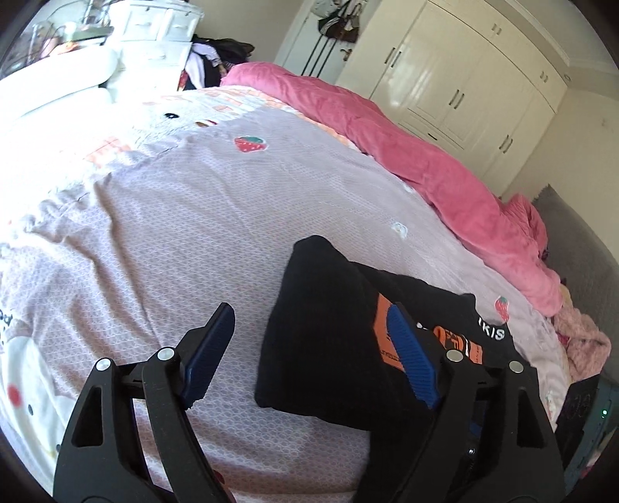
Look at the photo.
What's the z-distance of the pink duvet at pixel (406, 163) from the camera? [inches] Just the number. 22.2
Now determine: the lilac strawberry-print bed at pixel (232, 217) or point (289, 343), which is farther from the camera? lilac strawberry-print bed at pixel (232, 217)
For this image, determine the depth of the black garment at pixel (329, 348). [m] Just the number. 0.137
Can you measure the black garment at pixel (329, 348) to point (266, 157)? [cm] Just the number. 29.0
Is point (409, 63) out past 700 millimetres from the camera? yes
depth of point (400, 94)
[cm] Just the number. 201.9
